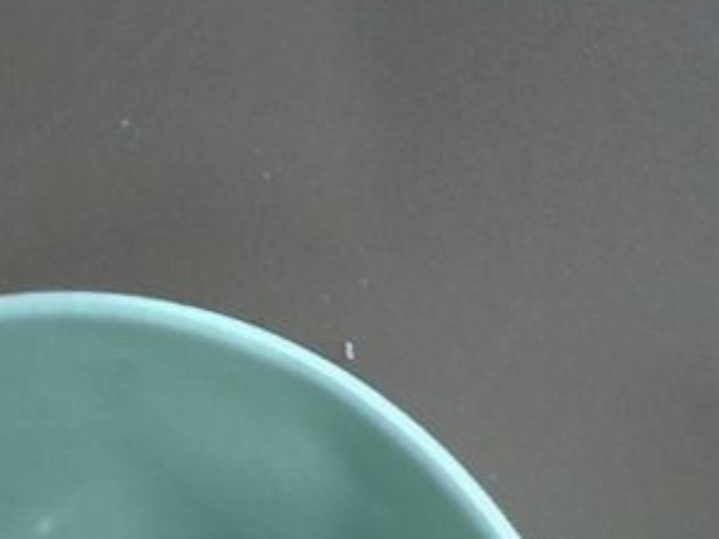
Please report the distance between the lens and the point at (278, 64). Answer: 19.8 cm
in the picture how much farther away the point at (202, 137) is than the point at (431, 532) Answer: 2.6 cm
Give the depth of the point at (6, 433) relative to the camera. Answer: 17.4 cm
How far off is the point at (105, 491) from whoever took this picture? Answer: 18.1 cm
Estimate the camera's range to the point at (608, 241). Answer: 17.9 cm
